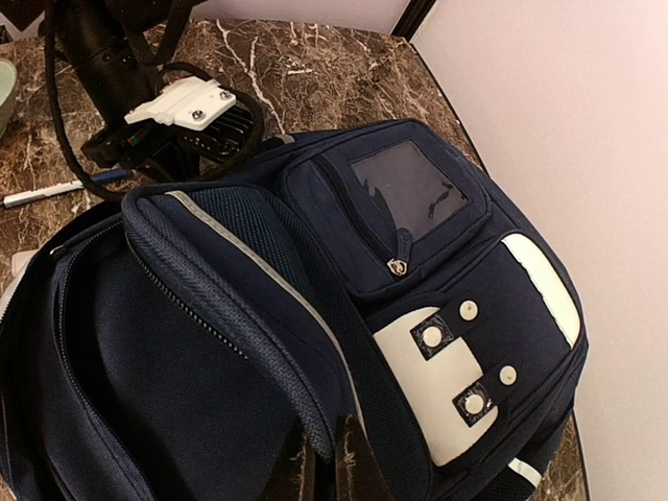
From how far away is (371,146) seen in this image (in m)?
0.29

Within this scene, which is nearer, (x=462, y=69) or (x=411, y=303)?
(x=411, y=303)

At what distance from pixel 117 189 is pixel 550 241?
537 millimetres

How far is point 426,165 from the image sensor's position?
0.965ft

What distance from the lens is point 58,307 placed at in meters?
0.19

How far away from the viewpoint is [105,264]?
211 mm

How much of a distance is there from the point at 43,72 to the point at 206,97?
33.2cm

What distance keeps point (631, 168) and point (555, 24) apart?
0.732 feet

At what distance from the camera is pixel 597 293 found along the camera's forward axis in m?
0.37

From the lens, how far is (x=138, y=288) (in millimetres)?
211

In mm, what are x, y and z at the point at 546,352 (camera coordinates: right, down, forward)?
(182, 83, 246)

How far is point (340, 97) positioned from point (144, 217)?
0.42 metres

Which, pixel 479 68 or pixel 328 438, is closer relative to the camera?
pixel 328 438

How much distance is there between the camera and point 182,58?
0.39m

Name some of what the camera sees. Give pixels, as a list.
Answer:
- clear window pocket (410, 185)

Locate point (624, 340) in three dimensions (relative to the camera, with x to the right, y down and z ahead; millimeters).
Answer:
(385, 115, 336)

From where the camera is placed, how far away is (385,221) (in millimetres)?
267

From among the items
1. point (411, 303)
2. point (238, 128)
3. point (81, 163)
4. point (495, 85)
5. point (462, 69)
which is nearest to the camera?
point (238, 128)
